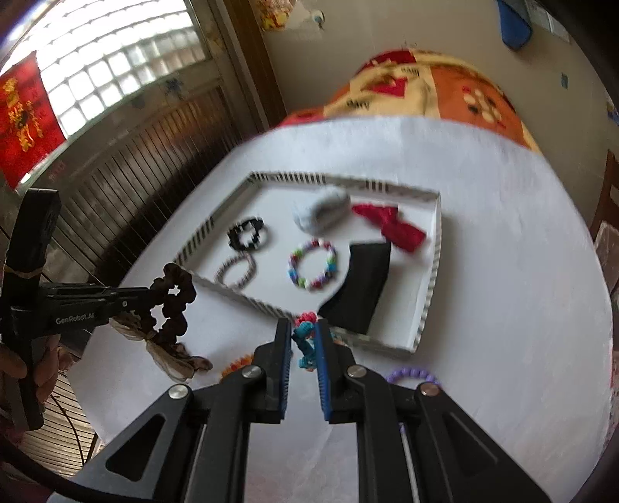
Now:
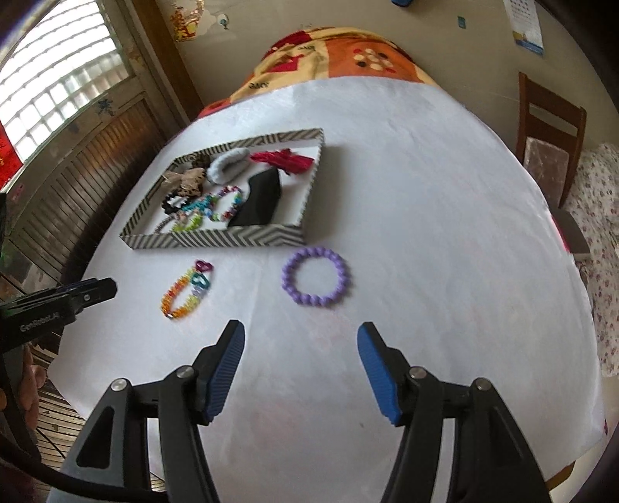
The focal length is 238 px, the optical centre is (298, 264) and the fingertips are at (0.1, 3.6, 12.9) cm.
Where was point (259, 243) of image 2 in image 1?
[355, 346]
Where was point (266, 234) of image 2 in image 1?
[372, 347]
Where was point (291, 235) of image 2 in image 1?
[399, 355]
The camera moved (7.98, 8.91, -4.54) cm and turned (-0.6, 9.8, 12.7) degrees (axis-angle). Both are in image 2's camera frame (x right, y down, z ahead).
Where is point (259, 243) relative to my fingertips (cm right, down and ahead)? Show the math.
In image 1: (355, 346)
Lens distortion: small
With the camera's turn undone = (355, 346) rotated by (0.6, -9.8, -12.7) degrees = (329, 331)
Shift in y = 331 - 243 = 88 px
Pixels from centre = 331 - 264 = 67 px
Depth = (focal length * move down - pixels from centre * move ahead) / shift = (238 * 8.91 - 67 * (-4.54)) / 88 = (2120.58 - (-304.18)) / 88 = 2424.76 / 88 = 27.6 cm
Right of the camera ~ -4.7 cm
Down from the camera ~ -2.4 cm
Offset = (right, down, depth) - fingertips = (-4.7, -2.4, 27.6) - (0.1, 3.6, 12.9) = (-4.8, -6.0, 14.7) cm
Between the fingers? no
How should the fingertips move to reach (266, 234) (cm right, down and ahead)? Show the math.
In image 1: (372, 347)
Lens distortion: small
With the camera's turn undone = (372, 347) rotated by (0.6, -9.8, -12.7) degrees = (345, 328)
Shift in y = 328 - 234 = 94 px
Pixels from centre = 328 - 264 = 64 px
Depth = (focal length * move down - pixels from centre * move ahead) / shift = (238 * 8.91 - 64 * (-4.54)) / 94 = (2120.58 - (-290.56)) / 94 = 2411.14 / 94 = 25.7 cm
Right of the camera ~ -3.6 cm
Down from the camera ~ -3.3 cm
Offset = (right, down, depth) - fingertips = (-3.6, -3.3, 25.7) - (0.1, 3.6, 12.9) = (-3.7, -6.9, 12.8) cm
Between the fingers? no
